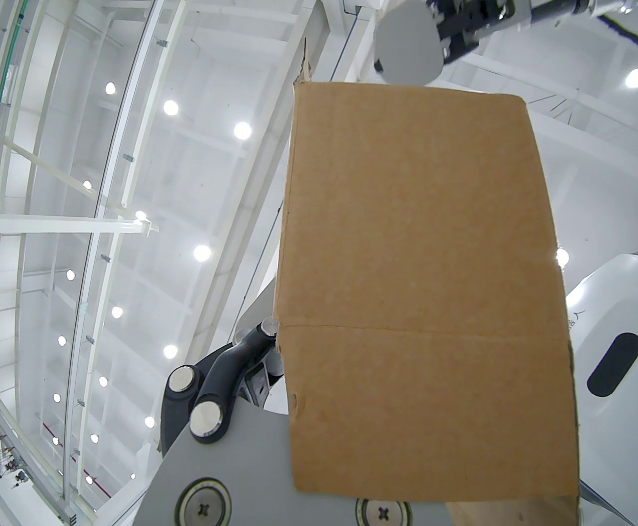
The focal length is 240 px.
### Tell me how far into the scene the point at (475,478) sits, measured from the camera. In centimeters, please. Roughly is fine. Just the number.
5

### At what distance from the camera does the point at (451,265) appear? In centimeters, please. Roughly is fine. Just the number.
6

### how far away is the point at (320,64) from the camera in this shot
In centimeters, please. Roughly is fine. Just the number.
294

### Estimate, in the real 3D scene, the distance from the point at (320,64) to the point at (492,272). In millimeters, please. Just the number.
3809

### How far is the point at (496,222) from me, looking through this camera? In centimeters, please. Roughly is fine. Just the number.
7

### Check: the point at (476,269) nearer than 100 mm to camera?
Yes

